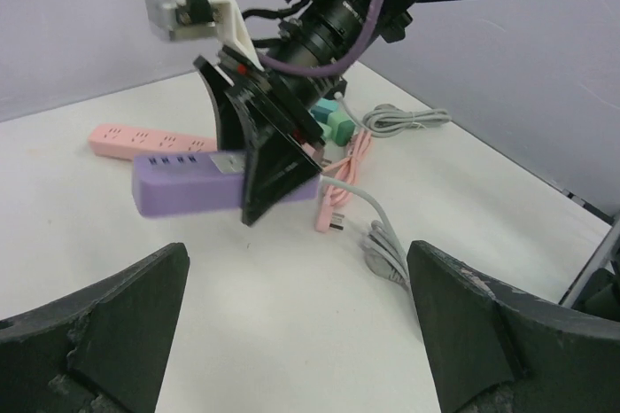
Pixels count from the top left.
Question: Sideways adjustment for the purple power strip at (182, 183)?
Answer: left by 8.5 centimetres

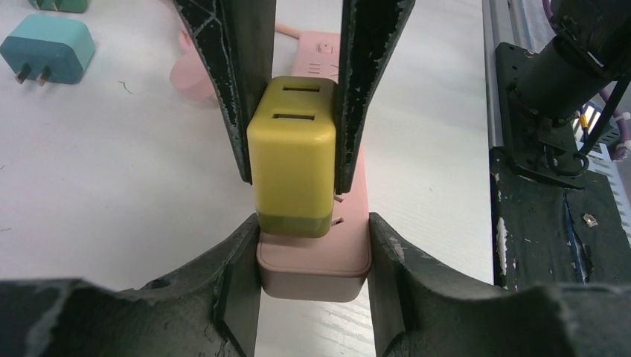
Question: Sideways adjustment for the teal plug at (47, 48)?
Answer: left by 18.9 centimetres

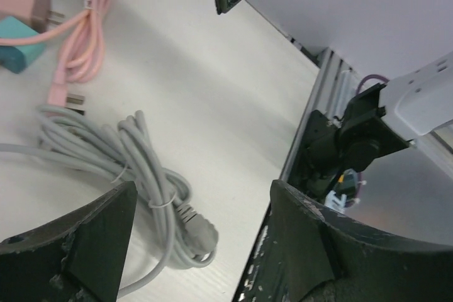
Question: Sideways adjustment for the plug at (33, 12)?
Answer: left by 18.6 centimetres

